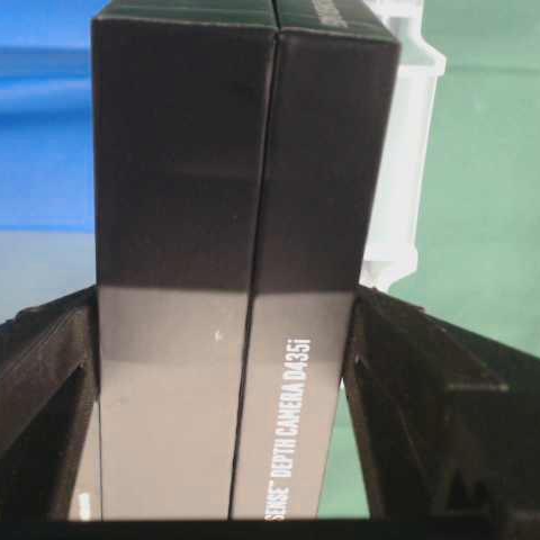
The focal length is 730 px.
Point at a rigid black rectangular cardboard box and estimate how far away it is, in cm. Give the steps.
Location: (240, 225)
Opposite edges: (97, 259), (361, 259)
Span in pixels = 361 - 97 = 264 px
Real span ≈ 5.1 cm
Distance = focal length · real span / span in pixels = 730 · 5.1 / 264 = 14.1 cm
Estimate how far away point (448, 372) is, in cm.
10.1
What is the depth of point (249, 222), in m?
0.135
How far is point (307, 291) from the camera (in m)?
0.143
